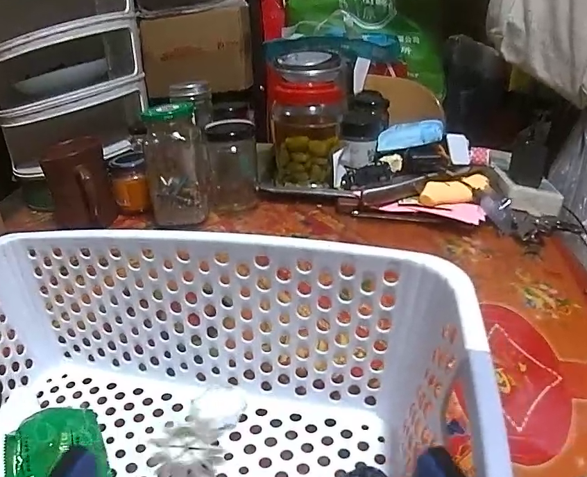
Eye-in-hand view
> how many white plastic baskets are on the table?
there's one white basket.
> How far off is the orange floral tablecloth near (574, 355) from the glossy green foil packet near (50, 446)?
~16.6 in
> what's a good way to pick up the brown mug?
grip it by the handle, keeping it upright
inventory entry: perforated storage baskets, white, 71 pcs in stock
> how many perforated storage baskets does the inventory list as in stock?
the inventory lists 71 pcs in stock.
> Check which of the glossy green foil packet near (50, 446) and the orange floral tablecloth near (574, 355) is farther from the camera.
the orange floral tablecloth
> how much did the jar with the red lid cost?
can't tell the price from a photo
